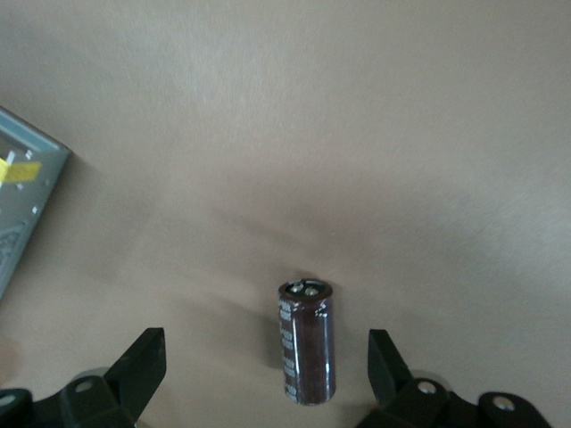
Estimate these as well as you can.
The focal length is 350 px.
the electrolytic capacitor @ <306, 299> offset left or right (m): right: 0.02
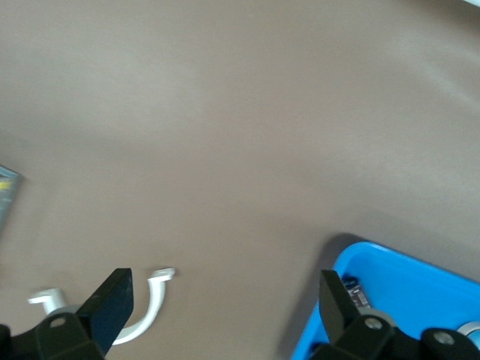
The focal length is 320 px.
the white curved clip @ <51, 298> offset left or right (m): left: 0.27
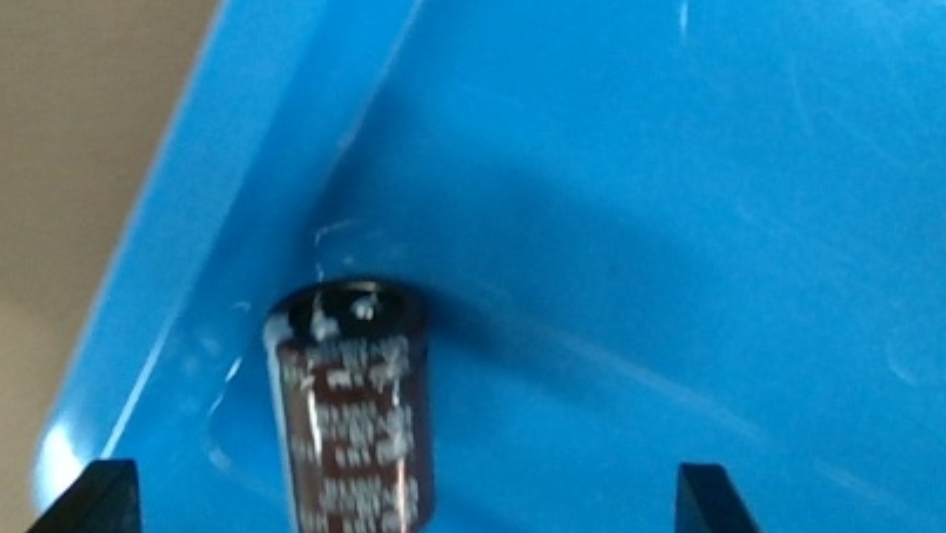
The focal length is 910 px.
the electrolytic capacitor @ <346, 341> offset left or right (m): left: 0.01
